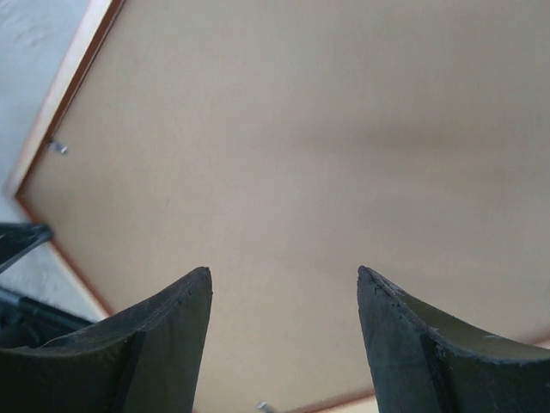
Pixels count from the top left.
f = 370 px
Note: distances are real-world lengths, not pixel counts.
[INFO] straight-line distance the spot at <499, 130> to the spot at <508, 184>: 1.1 inches
[INFO] camera range to the spot at <508, 184>: 7.3 inches
[INFO] farthest of the spot at <63, 162> and the spot at <270, 134>: the spot at <63, 162>
[INFO] further back: the spot at <301, 89> or the spot at <540, 24>: the spot at <301, 89>
[INFO] distance camera to the spot at <499, 130>: 7.1 inches
[INFO] camera-to-spot at <207, 70> distance: 9.9 inches
[INFO] point-to-point distance the spot at <207, 70>–the spot at <63, 162>: 7.8 inches
